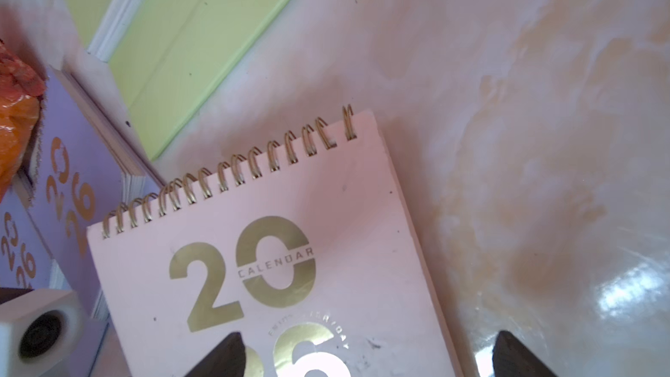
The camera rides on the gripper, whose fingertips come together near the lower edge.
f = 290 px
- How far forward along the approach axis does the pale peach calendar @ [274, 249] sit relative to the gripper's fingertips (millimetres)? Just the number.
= 34
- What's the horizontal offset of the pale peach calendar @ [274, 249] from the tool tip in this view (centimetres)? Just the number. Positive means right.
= -3.9
